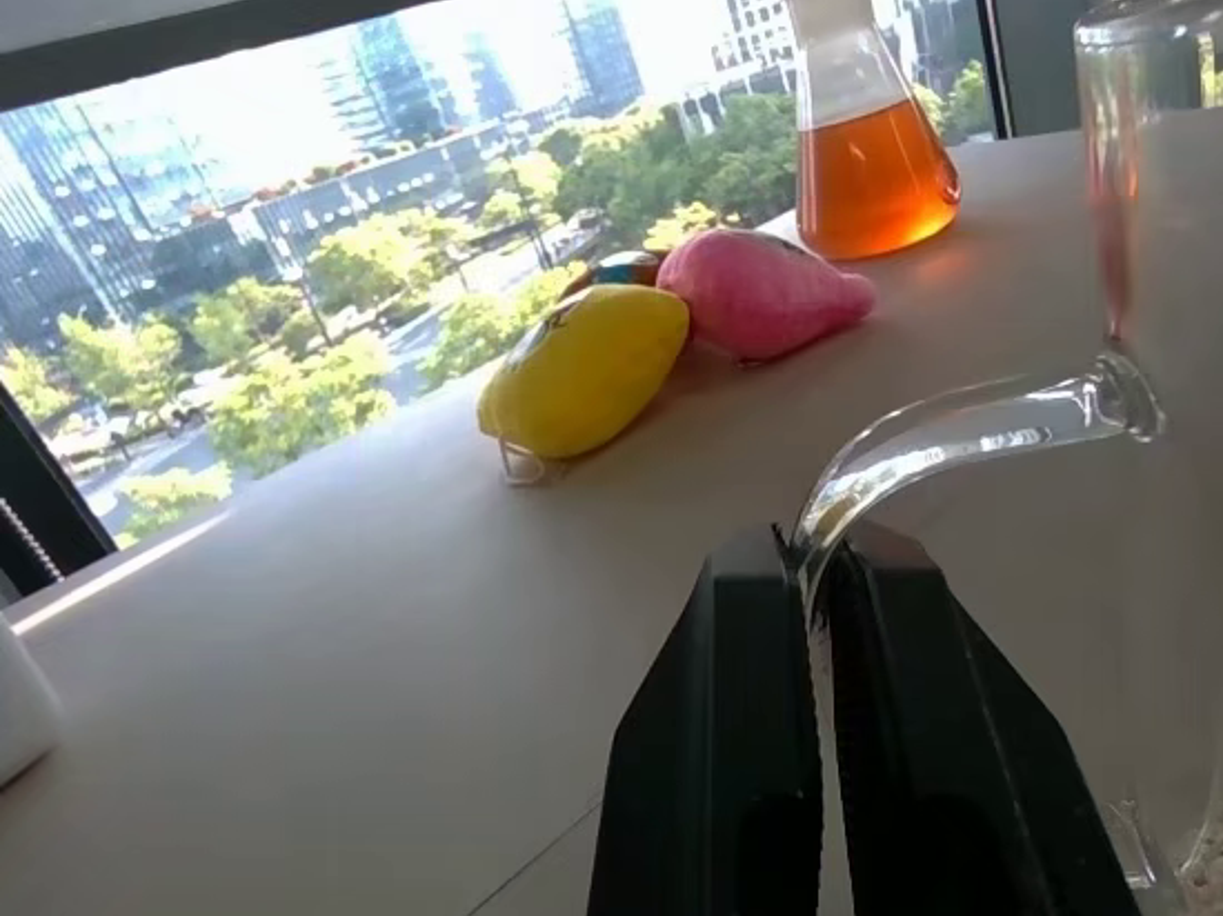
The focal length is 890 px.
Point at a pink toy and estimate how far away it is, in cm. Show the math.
Location: (759, 292)
Edges: (668, 257), (832, 332)
Size in the image = sqrt((832 - 668)^2 + (332 - 257)^2) = 180 px
Actual size ≈ 8.3 cm
Distance from the camera = focal length * actual size / size in the image = 890 * 8.3 / 180 = 41.0 cm
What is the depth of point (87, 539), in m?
0.57
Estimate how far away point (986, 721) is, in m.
0.07
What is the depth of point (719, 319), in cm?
39.5
